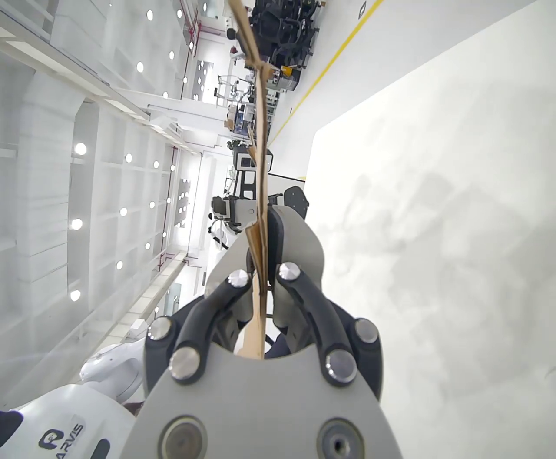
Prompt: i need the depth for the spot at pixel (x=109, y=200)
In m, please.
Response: 4.9 m

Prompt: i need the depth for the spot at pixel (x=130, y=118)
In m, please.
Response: 5.1 m

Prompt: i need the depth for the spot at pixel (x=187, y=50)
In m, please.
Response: 6.2 m

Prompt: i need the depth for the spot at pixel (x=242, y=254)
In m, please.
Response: 0.1 m

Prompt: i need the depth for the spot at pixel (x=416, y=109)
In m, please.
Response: 0.3 m

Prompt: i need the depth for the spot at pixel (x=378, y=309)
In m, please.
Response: 0.3 m

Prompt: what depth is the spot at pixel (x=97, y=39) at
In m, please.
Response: 3.6 m

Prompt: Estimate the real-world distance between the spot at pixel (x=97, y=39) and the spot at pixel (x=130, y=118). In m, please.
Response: 1.8 m

